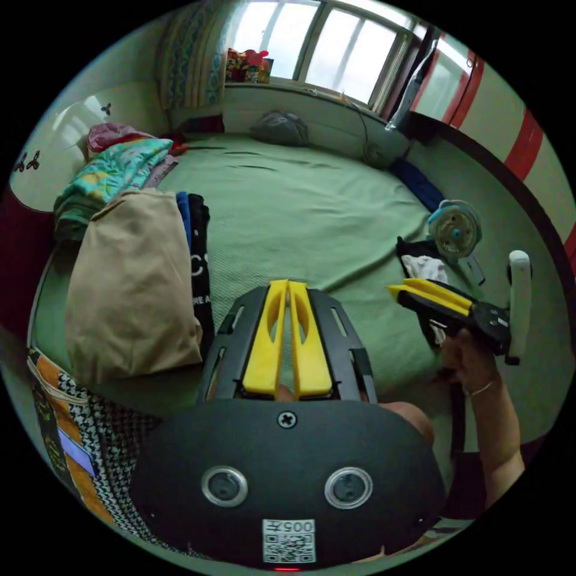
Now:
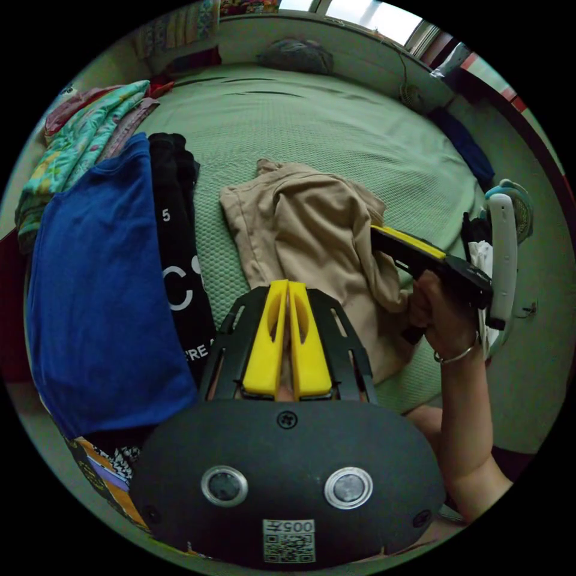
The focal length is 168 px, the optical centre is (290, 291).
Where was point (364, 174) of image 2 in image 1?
[310, 223]
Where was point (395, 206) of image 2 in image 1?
[332, 240]
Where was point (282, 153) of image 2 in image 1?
[258, 212]
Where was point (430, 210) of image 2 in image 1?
[365, 241]
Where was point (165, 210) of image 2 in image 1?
[197, 230]
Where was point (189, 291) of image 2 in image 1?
[202, 267]
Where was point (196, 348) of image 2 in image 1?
[198, 297]
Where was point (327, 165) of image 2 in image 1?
[285, 219]
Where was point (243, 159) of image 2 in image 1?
[235, 215]
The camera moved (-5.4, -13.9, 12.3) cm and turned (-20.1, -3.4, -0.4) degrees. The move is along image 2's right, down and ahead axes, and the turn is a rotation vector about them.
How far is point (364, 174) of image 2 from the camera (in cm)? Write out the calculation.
In image 1: (310, 223)
Lens distortion: too large to triangulate
Estimated depth: about 26.1 cm
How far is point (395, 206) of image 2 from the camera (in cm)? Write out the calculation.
In image 1: (332, 240)
Lens distortion: too large to triangulate
Estimated depth: about 26.6 cm
